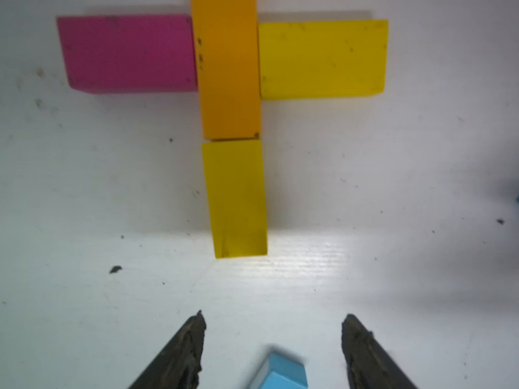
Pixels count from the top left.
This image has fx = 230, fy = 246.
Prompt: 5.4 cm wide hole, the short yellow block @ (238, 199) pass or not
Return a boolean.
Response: True

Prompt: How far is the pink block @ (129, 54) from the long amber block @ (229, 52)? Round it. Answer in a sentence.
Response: The estimated distance from the long amber block @ (229, 52) to the pink block @ (129, 54) is 5 cm.

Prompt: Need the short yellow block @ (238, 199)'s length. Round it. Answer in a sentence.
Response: At its longest, the short yellow block @ (238, 199) measures roughly 6 cm.

